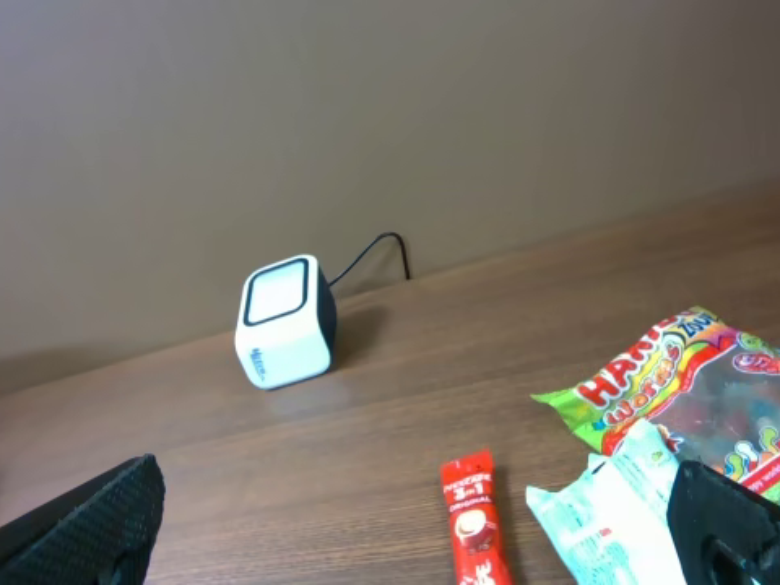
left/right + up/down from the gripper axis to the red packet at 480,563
Go 3.2 centimeters to the right and 16.4 centimeters down.
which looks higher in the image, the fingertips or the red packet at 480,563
The fingertips are higher in the image.
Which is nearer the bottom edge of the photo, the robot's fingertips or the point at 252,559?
The point at 252,559 is nearer the bottom of the photo than the robot's fingertips.
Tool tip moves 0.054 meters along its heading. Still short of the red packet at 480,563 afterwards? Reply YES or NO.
YES
